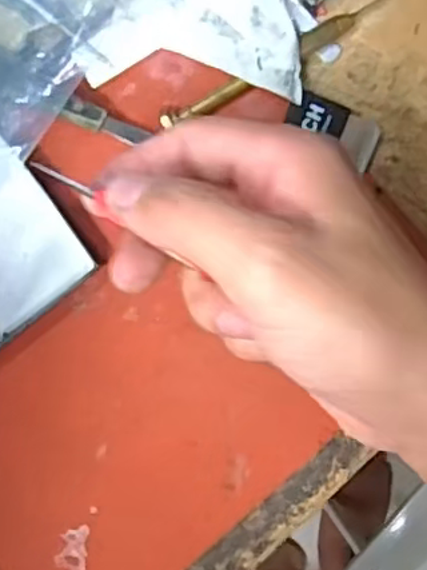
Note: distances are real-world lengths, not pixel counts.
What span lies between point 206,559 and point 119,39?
24.4cm

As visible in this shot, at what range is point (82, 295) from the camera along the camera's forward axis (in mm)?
348

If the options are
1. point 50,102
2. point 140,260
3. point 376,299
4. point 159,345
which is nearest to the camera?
point 376,299

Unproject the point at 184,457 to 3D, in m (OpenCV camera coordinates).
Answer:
(-0.013, 0.080, 0.350)

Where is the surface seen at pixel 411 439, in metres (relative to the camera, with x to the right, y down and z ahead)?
(0.060, 0.047, 0.224)

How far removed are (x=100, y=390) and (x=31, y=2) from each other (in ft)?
0.56

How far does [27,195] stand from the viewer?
0.34m

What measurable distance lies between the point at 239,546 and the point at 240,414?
6.6 cm

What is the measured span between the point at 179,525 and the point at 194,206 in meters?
0.20

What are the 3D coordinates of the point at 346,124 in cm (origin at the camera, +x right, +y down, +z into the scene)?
(5.8, -7.0, 32.8)

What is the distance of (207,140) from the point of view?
250 mm

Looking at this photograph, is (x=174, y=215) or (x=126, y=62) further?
(x=126, y=62)

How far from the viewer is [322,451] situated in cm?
35.1

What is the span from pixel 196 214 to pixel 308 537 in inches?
37.51

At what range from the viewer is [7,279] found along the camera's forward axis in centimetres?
34.6

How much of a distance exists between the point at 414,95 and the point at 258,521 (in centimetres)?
21.0

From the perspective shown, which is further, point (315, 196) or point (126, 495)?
point (126, 495)

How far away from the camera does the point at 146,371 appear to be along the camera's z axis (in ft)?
1.15

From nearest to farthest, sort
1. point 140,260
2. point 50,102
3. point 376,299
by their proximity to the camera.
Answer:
1. point 376,299
2. point 140,260
3. point 50,102

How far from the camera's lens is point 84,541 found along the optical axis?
36.0cm

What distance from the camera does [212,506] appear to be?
0.35m

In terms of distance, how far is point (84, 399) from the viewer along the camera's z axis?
353 millimetres

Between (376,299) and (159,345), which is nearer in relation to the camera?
(376,299)
